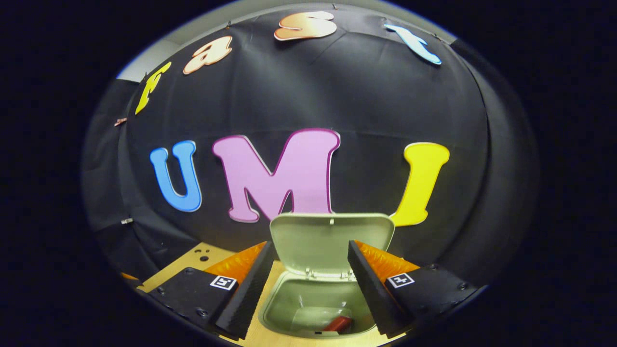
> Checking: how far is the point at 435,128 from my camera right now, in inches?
about 11.7 in
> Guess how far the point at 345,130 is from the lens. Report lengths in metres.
about 0.340 m
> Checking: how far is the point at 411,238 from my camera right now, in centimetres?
about 44.5 cm
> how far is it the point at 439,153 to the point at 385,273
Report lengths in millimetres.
about 421 mm
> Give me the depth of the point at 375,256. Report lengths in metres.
about 0.105 m
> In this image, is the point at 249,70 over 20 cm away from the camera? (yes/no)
yes
